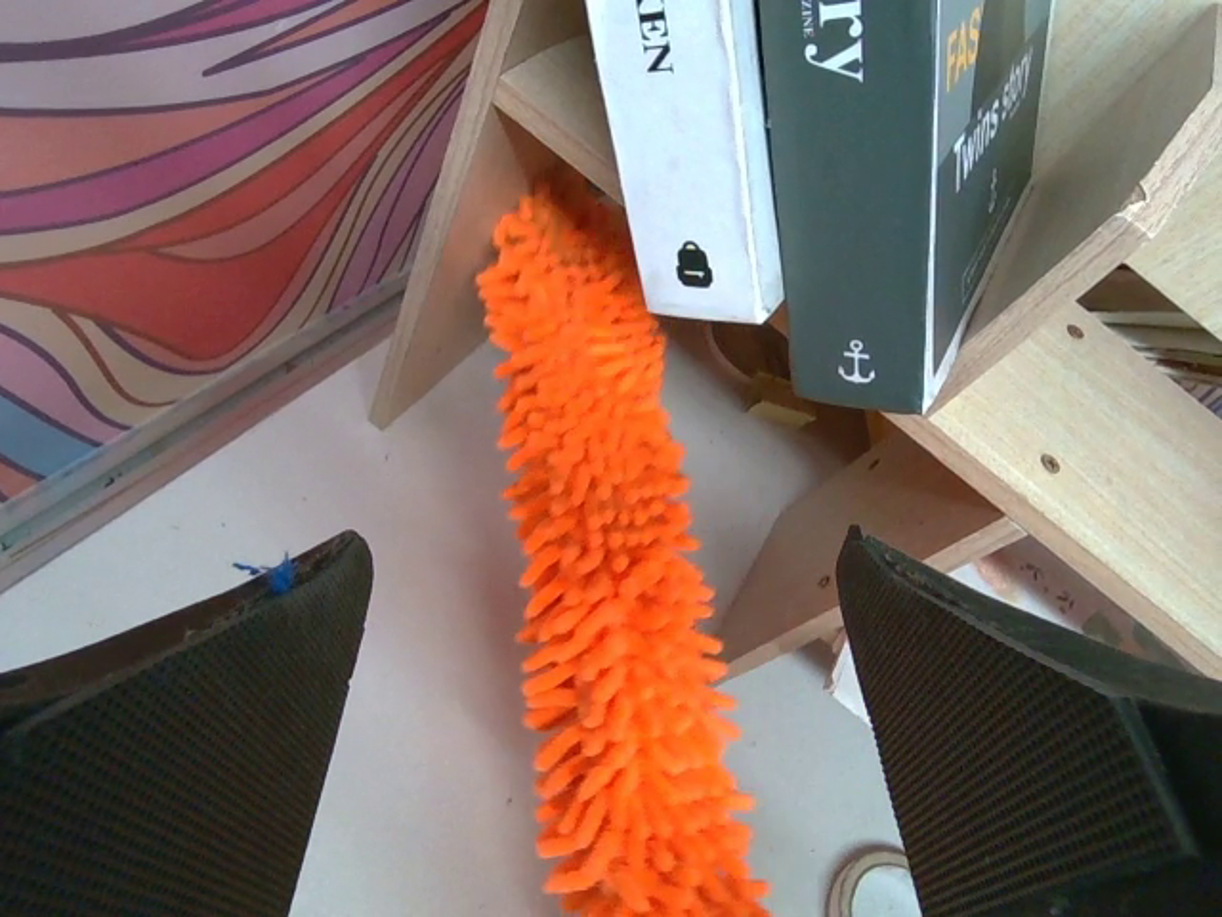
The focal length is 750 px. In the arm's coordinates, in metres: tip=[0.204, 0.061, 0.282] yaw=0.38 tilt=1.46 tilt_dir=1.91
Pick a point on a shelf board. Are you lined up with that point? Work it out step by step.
Shelf board: pixel (548, 94)
Spot straight below the gripper: (376, 778)
Gap right in the picture ≈ -0.012 m, ignoring height (the point only appears right of the landing spot because of the viewpoint)
Gap up in the picture ≈ 0.179 m
Picture right, in the arm's axes = (cos(yaw), sin(yaw)) = (cos(0.38), sin(0.38)) = (0.929, 0.371)
Picture up, in the arm's axes = (-sin(yaw), cos(yaw)) = (-0.371, 0.929)
Move = gap right * picture right + gap up * picture up = -0.012 * (0.929, 0.371) + 0.179 * (-0.371, 0.929) = (-0.078, 0.162) m
New position = tip + move = (0.204, 0.061) + (-0.078, 0.162) = (0.126, 0.223) m
Distance to move = sqrt((-0.078)^2 + 0.162^2) = 0.180 m
Lined up (within 0.02 m)? 0.180 >= 0.02, so no
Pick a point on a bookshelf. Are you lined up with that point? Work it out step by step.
Bookshelf: pixel (1058, 440)
Spot straight below the gripper: (376, 778)
Gap right in the picture ≈ 0.201 m
Gap up in the picture ≈ 0.096 m
Picture right, in the arm's axes = (cos(yaw), sin(yaw)) = (cos(0.38), sin(0.38)) = (0.929, 0.371)
Picture up, in the arm's axes = (-sin(yaw), cos(yaw)) = (-0.371, 0.929)
Move = gap right * picture right + gap up * picture up = 0.201 * (0.929, 0.371) + 0.096 * (-0.371, 0.929) = (0.151, 0.164) m
New position = tip + move = (0.204, 0.061) + (0.151, 0.164) = (0.355, 0.225) m
Distance to move = sqrt(0.151^2 + 0.164^2) = 0.223 m
Lined up (within 0.02 m)? 0.223 >= 0.02, so no
